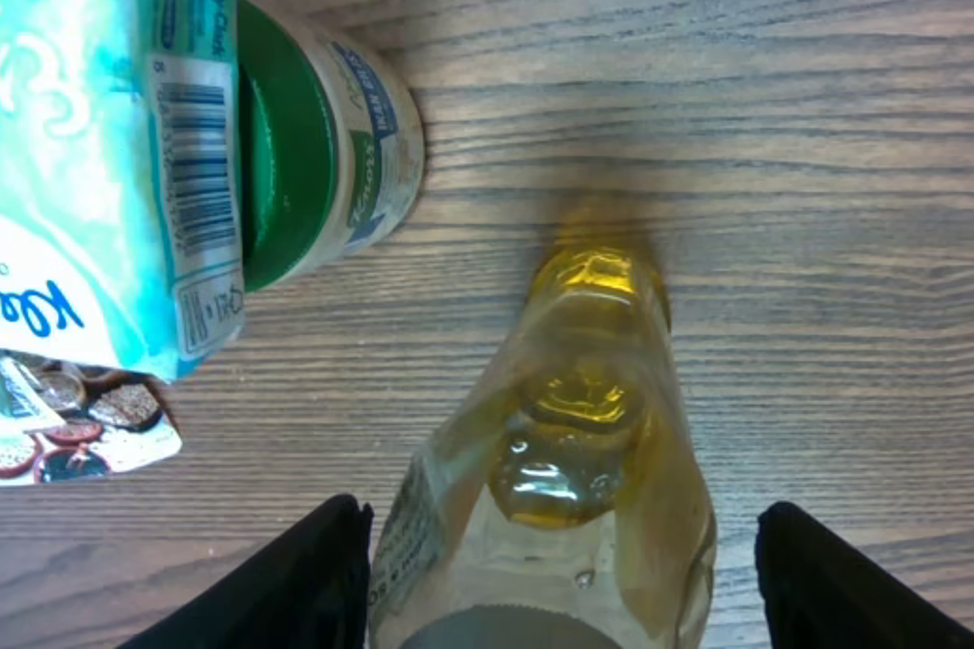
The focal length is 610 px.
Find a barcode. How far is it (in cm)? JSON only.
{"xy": [198, 111], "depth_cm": 9.3}
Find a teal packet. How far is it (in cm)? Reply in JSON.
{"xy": [109, 66], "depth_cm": 7.8}
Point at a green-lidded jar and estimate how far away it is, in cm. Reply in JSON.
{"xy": [331, 125], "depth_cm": 12.6}
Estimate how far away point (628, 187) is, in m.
0.186
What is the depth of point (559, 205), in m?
0.189
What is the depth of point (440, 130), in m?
0.186
